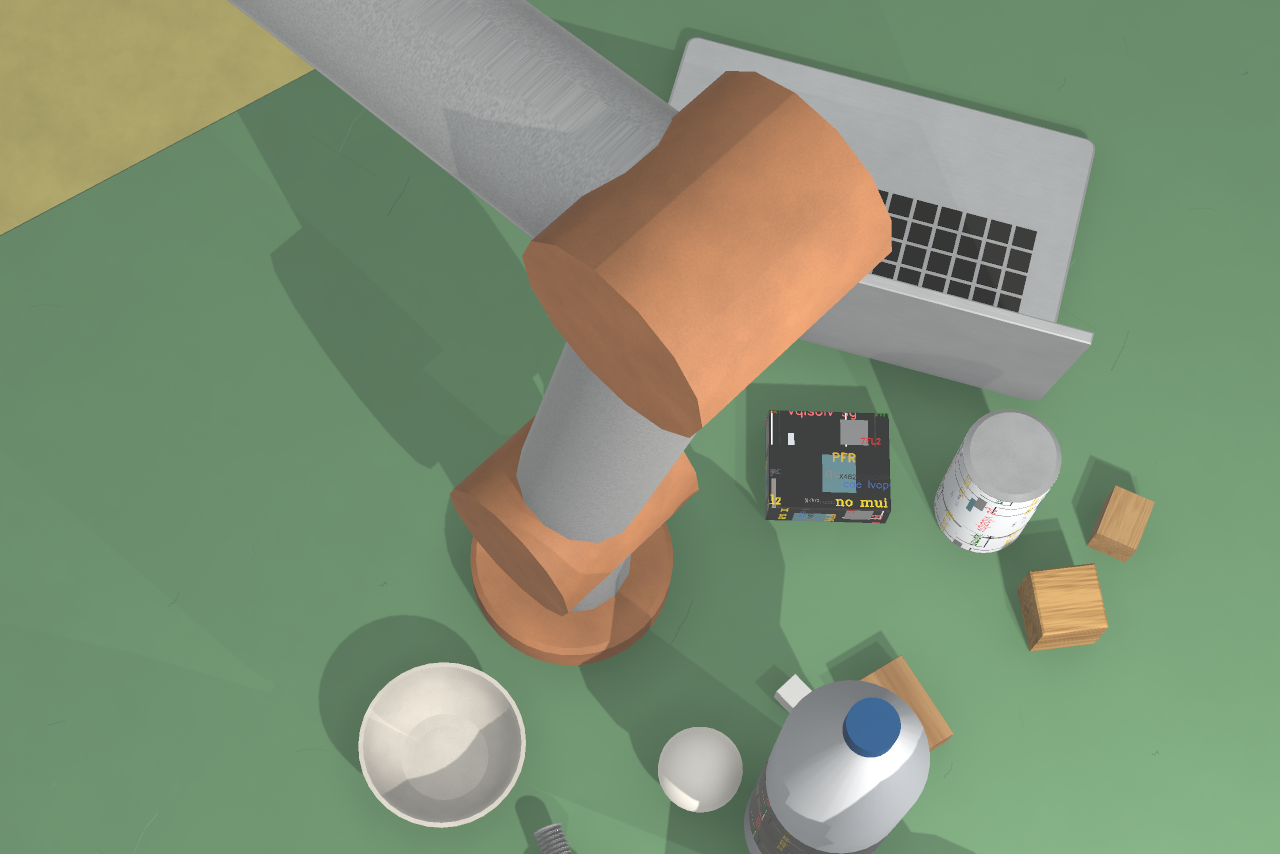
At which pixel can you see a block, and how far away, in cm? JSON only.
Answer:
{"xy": [1120, 524], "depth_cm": 153.6}

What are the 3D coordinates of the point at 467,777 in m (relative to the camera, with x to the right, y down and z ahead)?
(-0.117, 0.237, 1.482)

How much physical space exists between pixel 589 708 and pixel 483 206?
38.9 cm

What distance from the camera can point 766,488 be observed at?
155.7 centimetres

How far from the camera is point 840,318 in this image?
4.959 feet

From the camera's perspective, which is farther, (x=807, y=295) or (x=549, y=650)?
(x=549, y=650)

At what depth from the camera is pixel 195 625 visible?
1515mm

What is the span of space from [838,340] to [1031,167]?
0.709 ft

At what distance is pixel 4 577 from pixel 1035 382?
2.399 feet

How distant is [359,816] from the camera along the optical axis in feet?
4.836

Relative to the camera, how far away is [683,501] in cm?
137.9

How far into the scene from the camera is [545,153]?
918 mm

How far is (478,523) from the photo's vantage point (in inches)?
54.01

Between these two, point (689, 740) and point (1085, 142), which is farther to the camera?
point (1085, 142)

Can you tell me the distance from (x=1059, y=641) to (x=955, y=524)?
107 millimetres

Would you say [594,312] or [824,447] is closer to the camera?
[594,312]

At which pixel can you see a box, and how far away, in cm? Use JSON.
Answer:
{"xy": [827, 466], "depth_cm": 154.4}

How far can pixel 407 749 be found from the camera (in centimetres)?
148.7

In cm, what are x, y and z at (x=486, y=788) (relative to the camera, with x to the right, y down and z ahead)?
(-10.3, 24.3, 147.3)
